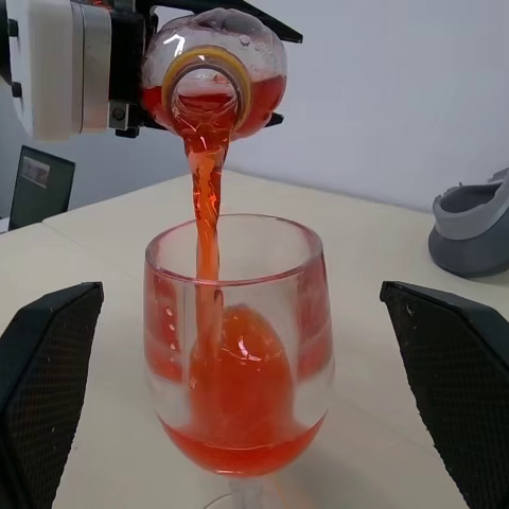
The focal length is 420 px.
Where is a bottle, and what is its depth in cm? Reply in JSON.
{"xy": [215, 64], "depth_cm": 15.3}
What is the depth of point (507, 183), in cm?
40.3
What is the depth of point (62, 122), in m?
0.165
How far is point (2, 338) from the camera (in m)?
0.068
